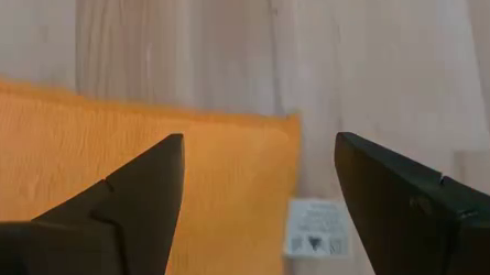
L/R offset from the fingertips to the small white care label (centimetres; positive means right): +2.4
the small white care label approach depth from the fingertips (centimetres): 1.6
